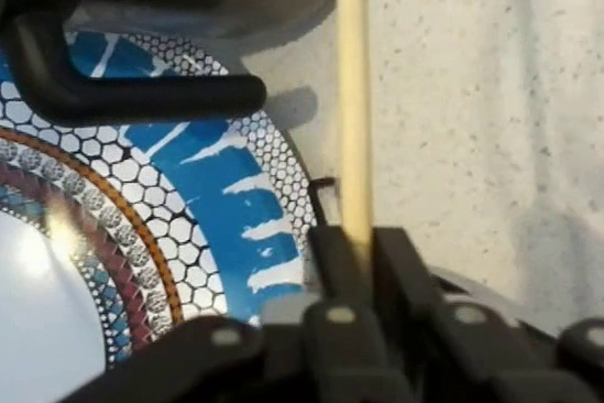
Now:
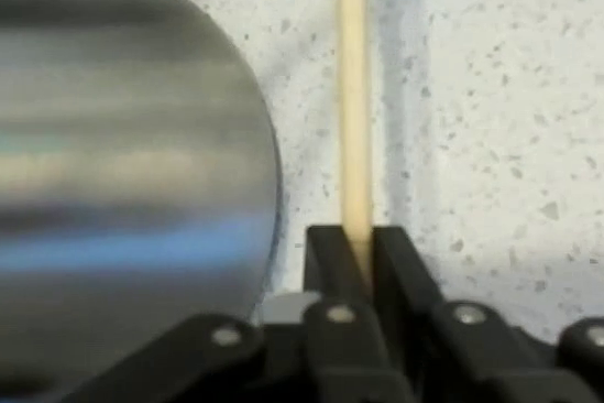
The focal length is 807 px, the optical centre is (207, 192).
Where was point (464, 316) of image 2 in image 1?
on the gripper
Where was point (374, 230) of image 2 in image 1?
on the gripper
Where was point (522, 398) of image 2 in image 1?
on the gripper
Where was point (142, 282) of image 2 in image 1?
out of view
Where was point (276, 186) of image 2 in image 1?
out of view
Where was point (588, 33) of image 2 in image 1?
out of view
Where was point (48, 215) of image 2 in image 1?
out of view
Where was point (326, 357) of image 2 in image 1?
on the gripper
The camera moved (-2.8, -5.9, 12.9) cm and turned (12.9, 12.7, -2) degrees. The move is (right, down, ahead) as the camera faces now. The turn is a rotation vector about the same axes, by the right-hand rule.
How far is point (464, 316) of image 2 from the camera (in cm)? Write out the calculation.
In image 1: it moves with the camera, so can't triangulate
Depth by eye ≈ 12.8 cm
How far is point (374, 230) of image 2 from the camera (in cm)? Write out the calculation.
In image 1: it moves with the camera, so can't triangulate
Depth by eye ≈ 16.7 cm
